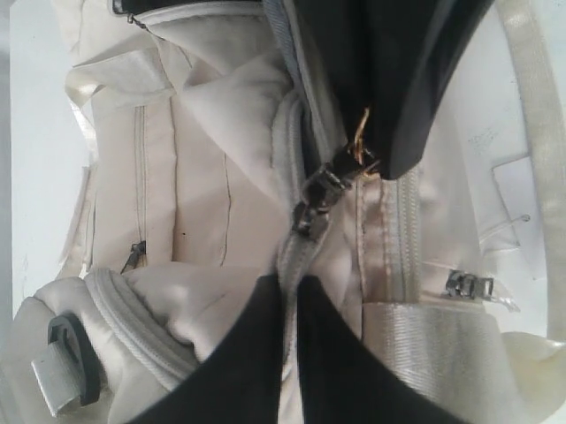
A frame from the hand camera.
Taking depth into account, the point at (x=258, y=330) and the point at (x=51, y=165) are 54.7 centimetres apart.
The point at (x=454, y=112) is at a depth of 27.2 centimetres.
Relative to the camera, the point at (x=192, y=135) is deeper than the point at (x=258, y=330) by 30.3 centimetres.
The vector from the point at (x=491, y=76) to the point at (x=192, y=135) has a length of 24.2 centimetres.
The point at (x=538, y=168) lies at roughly 24.6 centimetres from the camera.
